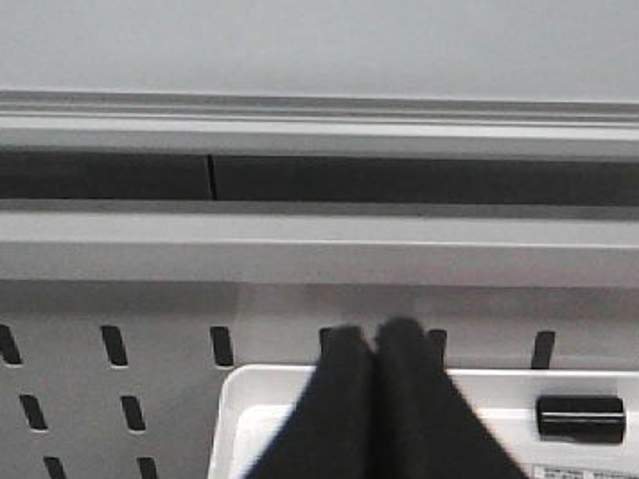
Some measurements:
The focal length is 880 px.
Operator: Estimate the distance that separates the surface at (286, 311) and the surface at (214, 314). Use centimetres.
Robot: 2.8cm
Operator: Estimate the distance that separates the surface at (259, 241) and the surface at (257, 467). Use centimetres.
Robot: 22.6cm
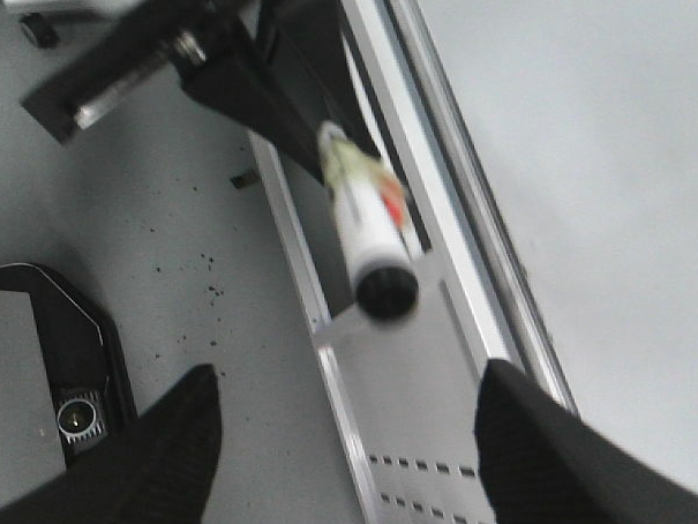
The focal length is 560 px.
Operator: Estimate the distance that separates the surface at (652, 237) and the surface at (498, 112). Use centimetres.
Robot: 9.9cm
Operator: Estimate the distance that separates the surface at (503, 199) and the surface at (381, 290). Use centimetres.
Robot: 18.1cm
